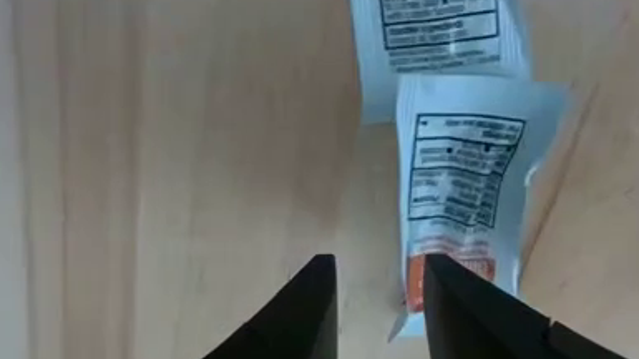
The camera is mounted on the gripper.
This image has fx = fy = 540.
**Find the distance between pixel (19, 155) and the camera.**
121 mm

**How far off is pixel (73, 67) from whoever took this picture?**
113 mm

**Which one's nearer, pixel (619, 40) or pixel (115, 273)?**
pixel (619, 40)

